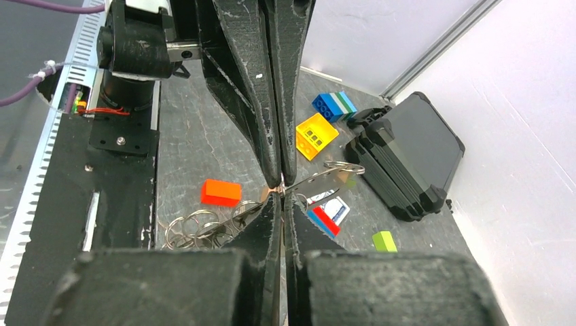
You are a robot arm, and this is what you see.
So how far away from us is the spot at (393, 68) in this picture?
=> 90.7 centimetres.
Tell me how far into the scene the spot at (306, 241) sits, measured from the camera.
=> 8.5 centimetres.
Estimate the distance from the camera to the spot at (368, 122).
=> 65.5 centimetres.
Give the range difference of the spot at (170, 100) relative to the spot at (231, 17).
=> 36.1 centimetres.
Is the spot at (516, 59) or is the spot at (299, 20) the farther one from the camera?
=> The spot at (516, 59).
